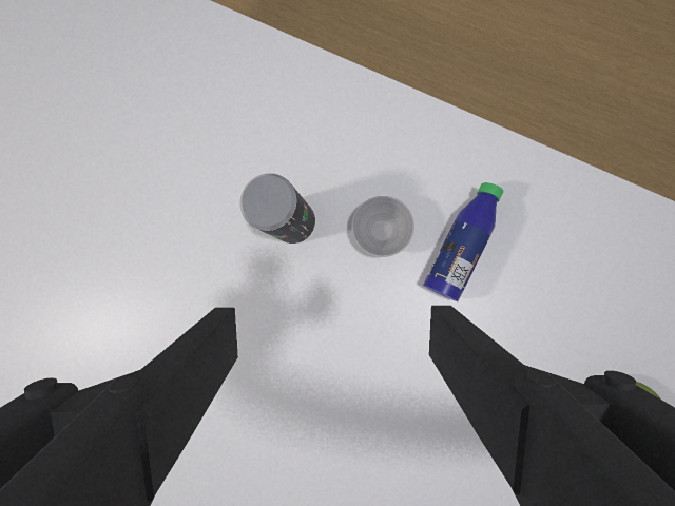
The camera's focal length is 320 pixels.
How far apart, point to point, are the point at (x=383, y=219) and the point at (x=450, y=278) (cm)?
12.6 centimetres.
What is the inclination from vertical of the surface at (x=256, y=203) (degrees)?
90 deg.
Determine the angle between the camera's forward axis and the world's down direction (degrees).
9 deg.
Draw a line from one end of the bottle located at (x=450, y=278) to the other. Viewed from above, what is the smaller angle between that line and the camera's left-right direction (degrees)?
63 deg.
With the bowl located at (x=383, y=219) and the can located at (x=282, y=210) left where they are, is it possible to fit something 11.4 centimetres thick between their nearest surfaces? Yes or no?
No.
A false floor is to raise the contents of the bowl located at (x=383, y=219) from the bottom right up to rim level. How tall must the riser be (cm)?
3.3 centimetres.
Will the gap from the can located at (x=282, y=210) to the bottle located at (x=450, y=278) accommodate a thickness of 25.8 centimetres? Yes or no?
No.
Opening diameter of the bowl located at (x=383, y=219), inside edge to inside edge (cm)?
7.8 centimetres.
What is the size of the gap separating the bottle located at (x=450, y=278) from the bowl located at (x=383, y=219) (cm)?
4.1 centimetres.
